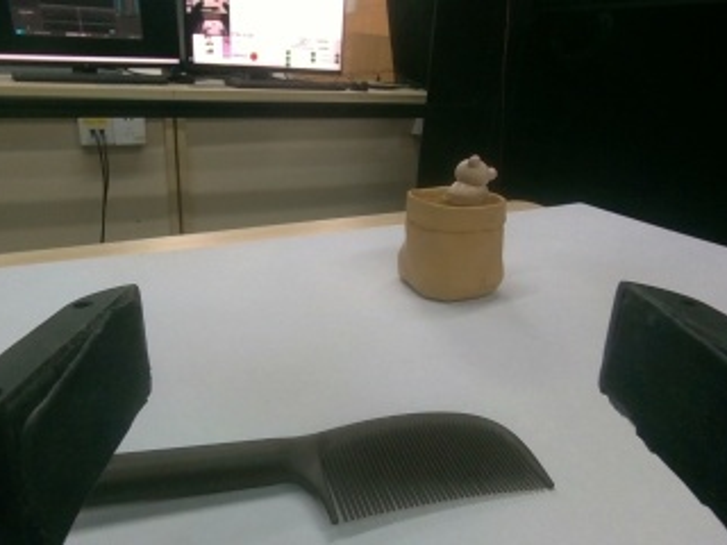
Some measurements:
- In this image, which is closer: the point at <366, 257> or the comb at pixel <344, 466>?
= comb at pixel <344, 466>
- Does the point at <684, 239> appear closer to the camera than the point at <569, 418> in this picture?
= No.
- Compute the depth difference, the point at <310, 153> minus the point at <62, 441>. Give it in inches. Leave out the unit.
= 62.7
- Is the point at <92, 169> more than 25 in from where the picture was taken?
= Yes.
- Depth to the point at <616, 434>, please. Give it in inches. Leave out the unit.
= 10.5
